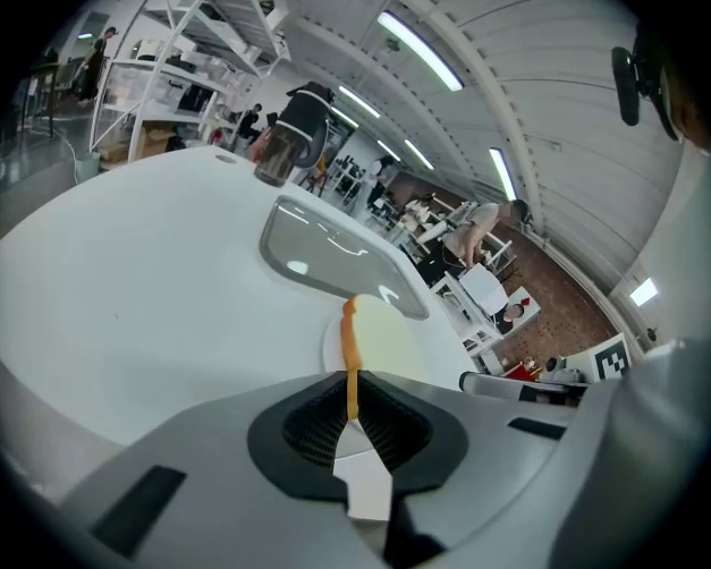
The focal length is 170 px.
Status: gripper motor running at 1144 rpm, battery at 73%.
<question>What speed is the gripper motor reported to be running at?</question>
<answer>The gripper motor is running at 1144 rpm.</answer>
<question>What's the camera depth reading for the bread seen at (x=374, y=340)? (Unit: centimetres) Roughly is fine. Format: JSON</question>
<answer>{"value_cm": 16}</answer>
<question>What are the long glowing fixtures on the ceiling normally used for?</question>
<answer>Lighting the room.</answer>
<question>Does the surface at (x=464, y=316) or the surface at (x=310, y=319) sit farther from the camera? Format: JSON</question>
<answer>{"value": "surface at (x=464, y=316)"}</answer>
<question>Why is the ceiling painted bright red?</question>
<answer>It isn't red; it's whitish grey.</answer>
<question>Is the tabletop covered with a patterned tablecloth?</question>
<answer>No, it's bare.</answer>
